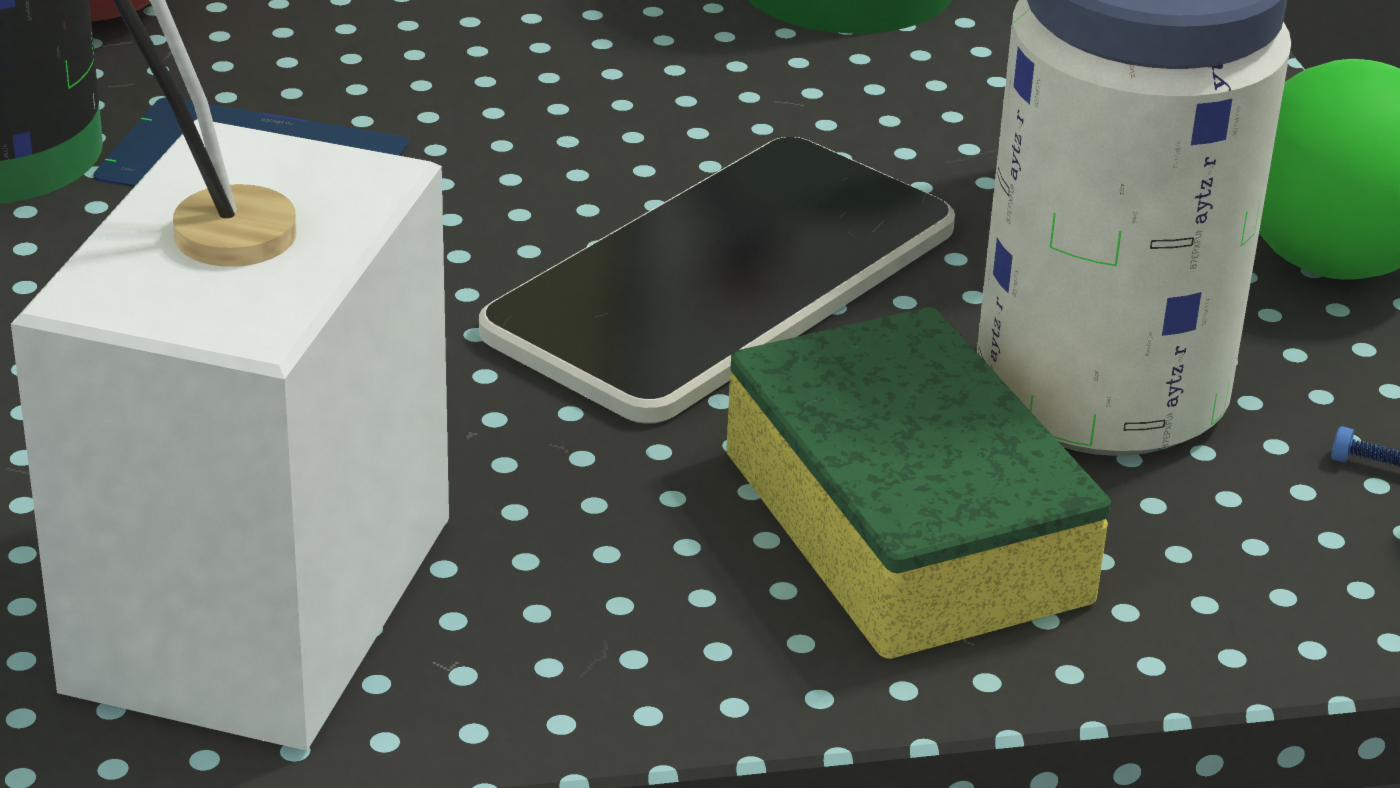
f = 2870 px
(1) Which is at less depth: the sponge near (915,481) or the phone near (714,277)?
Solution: sponge
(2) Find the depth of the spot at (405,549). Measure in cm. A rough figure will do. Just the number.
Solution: 72
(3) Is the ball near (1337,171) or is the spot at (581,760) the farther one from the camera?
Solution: ball near (1337,171)
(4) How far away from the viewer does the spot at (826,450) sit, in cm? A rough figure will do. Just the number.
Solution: 73
